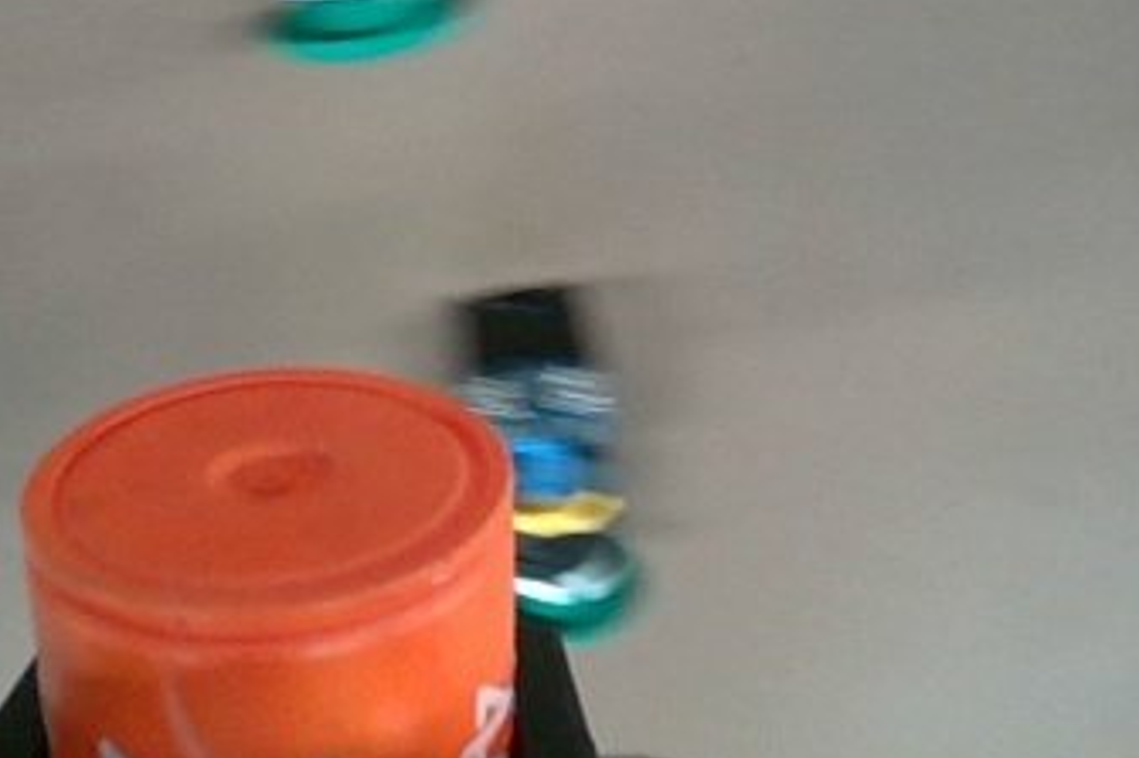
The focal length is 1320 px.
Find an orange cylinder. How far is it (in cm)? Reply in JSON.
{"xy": [266, 552], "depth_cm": 11.2}
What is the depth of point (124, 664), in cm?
10.9
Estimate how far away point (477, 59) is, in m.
0.27
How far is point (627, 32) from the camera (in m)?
0.27
